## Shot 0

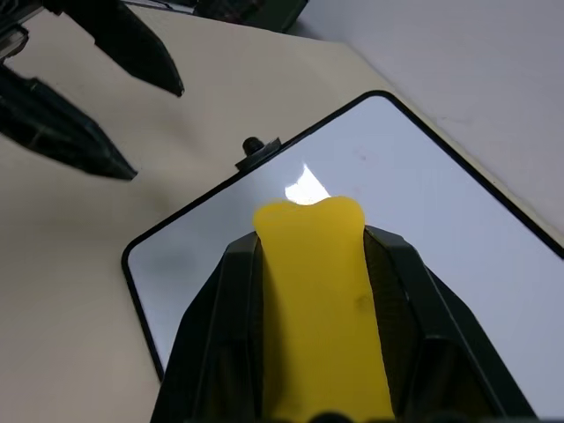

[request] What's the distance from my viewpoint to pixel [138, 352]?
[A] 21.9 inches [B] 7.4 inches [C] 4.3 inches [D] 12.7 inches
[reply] [B] 7.4 inches
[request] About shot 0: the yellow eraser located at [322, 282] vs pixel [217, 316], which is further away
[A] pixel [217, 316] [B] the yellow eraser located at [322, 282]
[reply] [B] the yellow eraser located at [322, 282]
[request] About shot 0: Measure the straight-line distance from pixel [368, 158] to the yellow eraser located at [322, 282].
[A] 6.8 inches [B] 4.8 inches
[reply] [B] 4.8 inches
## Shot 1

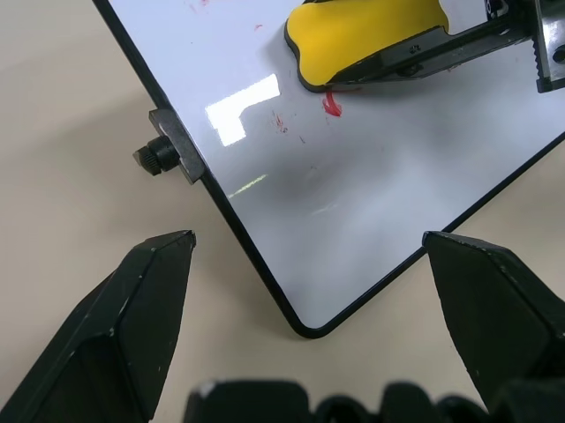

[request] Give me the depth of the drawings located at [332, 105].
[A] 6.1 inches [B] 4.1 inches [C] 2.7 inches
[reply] [A] 6.1 inches
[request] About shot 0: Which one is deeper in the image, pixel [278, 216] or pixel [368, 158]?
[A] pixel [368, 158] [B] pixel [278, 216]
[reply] [A] pixel [368, 158]
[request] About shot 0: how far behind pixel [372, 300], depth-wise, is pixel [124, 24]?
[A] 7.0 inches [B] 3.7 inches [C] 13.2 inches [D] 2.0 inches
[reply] [B] 3.7 inches
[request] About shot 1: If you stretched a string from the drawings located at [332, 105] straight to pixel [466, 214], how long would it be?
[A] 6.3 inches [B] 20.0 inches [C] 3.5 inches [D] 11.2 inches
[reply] [C] 3.5 inches
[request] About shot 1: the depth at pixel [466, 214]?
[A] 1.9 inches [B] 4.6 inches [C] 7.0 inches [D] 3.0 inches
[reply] [C] 7.0 inches
